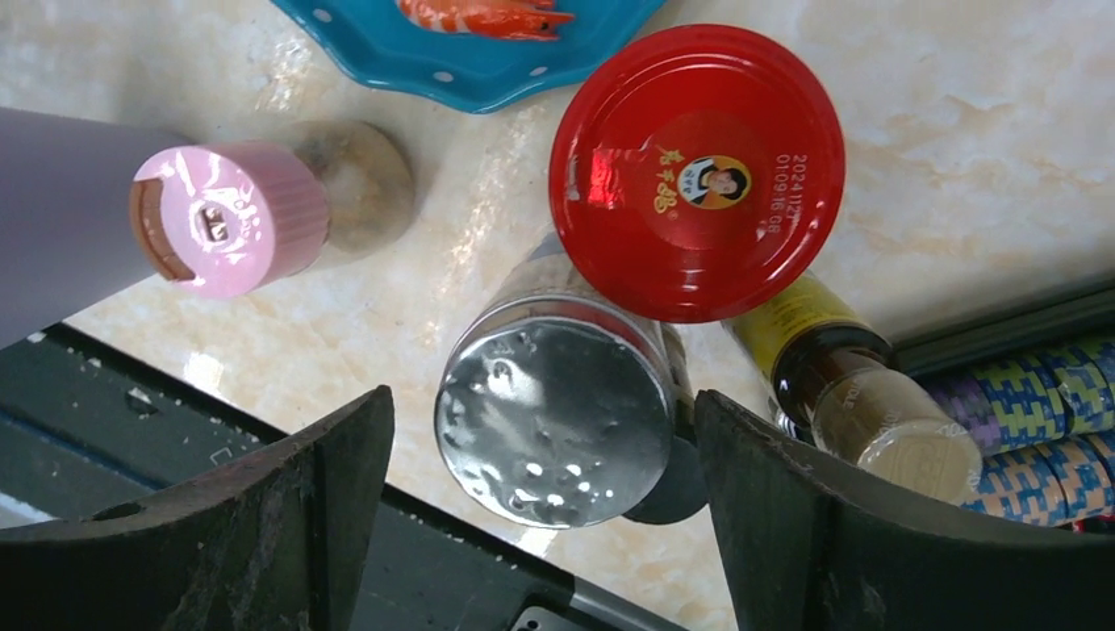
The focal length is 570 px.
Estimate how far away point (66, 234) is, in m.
0.18
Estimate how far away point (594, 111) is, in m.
0.12
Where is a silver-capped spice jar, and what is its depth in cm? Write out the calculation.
Location: (555, 395)
Opposite edges: (469, 327), (653, 487)
Size in pixels = sqrt((653 - 469)^2 + (487 - 327)^2) = 244 px
Real size: about 5.8 cm
Distance from the camera = focal length * real size / size in pixels = 570 * 5.8 / 244 = 13.5 cm
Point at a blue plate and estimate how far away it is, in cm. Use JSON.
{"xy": [470, 71], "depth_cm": 23.7}
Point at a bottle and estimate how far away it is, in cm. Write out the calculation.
Location: (253, 209)
Opposite edges: (260, 141), (286, 276)
Size in pixels = sqrt((286 - 260)^2 + (276 - 141)^2) = 137 px
Real size: about 4.3 cm
Distance from the camera = focal length * real size / size in pixels = 570 * 4.3 / 137 = 17.9 cm
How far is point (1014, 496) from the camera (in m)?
0.24
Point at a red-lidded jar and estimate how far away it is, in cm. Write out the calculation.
Location: (698, 154)
Opposite edges: (571, 257), (823, 89)
Size in pixels = sqrt((823 - 571)^2 + (257 - 89)^2) = 303 px
Real size: about 6.4 cm
Distance from the camera = focal length * real size / size in pixels = 570 * 6.4 / 303 = 12.0 cm
